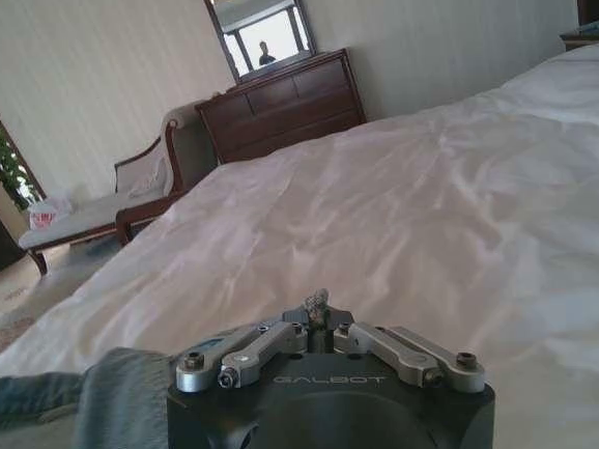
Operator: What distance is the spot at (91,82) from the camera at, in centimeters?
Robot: 353.3
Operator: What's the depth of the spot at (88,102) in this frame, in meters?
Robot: 3.608
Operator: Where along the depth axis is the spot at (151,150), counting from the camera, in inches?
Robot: 143.3
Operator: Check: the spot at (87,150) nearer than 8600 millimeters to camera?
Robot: yes
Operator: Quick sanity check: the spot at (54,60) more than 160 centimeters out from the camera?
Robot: yes
